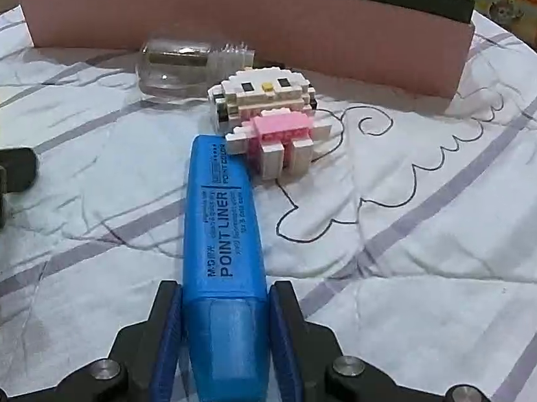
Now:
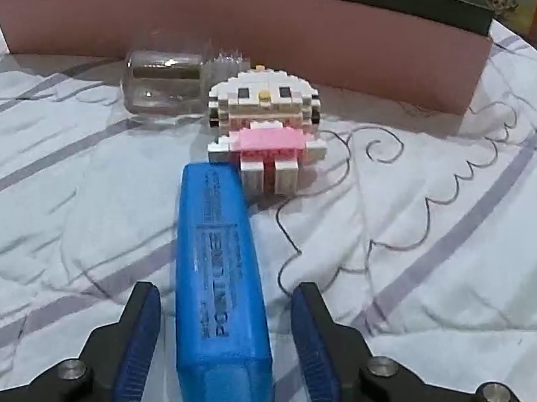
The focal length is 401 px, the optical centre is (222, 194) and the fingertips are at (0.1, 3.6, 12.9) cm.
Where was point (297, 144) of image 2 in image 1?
[306, 124]
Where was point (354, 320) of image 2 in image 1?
[347, 264]
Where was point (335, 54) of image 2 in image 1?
[333, 44]
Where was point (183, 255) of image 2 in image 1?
[192, 209]
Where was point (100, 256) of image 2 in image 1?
[116, 210]
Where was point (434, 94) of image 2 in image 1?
[423, 79]
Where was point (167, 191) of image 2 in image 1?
[178, 159]
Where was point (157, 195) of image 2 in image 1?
[169, 162]
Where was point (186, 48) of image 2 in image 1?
[197, 39]
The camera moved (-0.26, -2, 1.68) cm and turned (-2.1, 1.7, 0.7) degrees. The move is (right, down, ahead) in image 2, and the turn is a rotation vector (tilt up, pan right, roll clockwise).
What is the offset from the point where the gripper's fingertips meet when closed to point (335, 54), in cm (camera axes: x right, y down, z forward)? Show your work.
Same point in image 1: (333, 44)
Lens distortion: too large to triangulate
Depth by eye ≈ 17.0 cm
Right of the camera ≈ 5.2 cm
Down from the camera ≈ -6.4 cm
From the fingertips = (right, down, depth) - fingertips = (5.2, -6.4, 17.0) - (0.1, 3.6, 12.9) = (5.1, -10.0, 4.1) cm
Between the fingers? no
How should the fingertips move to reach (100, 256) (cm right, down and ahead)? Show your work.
Same point in image 1: (116, 210)
Lens distortion: small
Without the rotation = (116, 210) rotated by (2.1, -1.7, -0.7) degrees = (103, 197)
Parallax in y = 197 - 256 = -59 px
Pixels from centre = 197 - 194 = 3 px
Depth = (focal length * move down - pixels from centre * move ahead) / parallax = (401 * (-2) - 3 * 1.68) / (-59) = (-802 - 5.04) / (-59) = -807.04 / (-59) = 13.7 cm
Right of the camera ≈ -4.4 cm
Down from the camera ≈ 2.2 cm
From the fingertips = (right, down, depth) - fingertips = (-4.4, 2.2, 13.7) - (0.1, 3.6, 12.9) = (-4.5, -1.4, 0.8) cm
Between the fingers? maybe
